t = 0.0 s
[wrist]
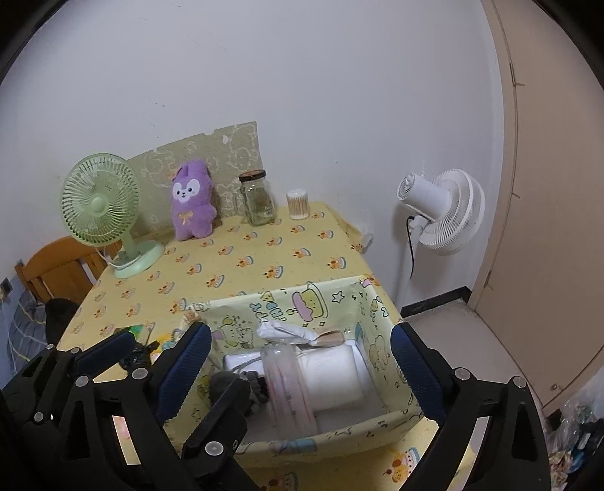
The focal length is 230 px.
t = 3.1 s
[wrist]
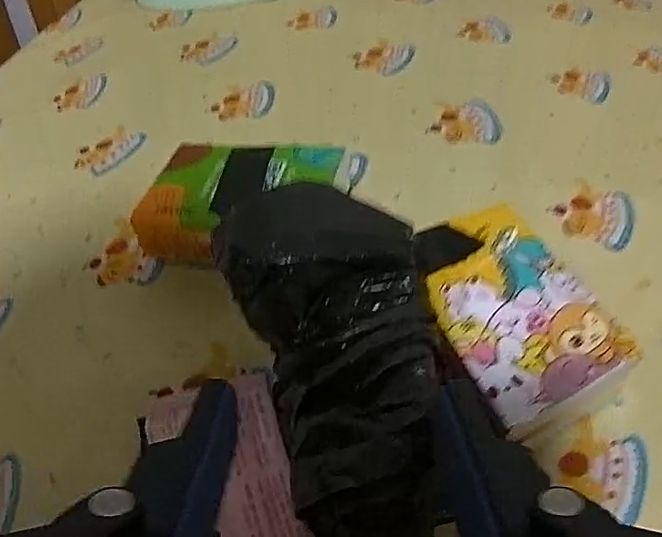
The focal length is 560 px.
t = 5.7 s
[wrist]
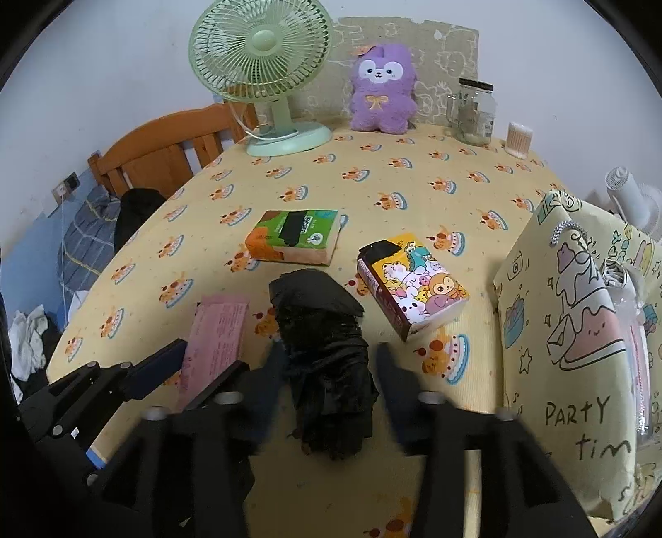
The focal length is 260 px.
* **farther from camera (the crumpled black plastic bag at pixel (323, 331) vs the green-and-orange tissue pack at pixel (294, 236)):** the green-and-orange tissue pack
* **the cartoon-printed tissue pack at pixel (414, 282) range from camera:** 163 millimetres
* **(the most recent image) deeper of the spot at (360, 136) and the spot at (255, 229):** the spot at (360, 136)
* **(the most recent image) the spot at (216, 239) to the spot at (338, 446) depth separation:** 158 millimetres
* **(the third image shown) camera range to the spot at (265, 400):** 79 millimetres
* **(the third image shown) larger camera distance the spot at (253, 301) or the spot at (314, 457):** the spot at (253, 301)
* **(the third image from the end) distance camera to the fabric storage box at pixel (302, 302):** 239 millimetres
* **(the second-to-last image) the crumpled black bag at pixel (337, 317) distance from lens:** 144 millimetres
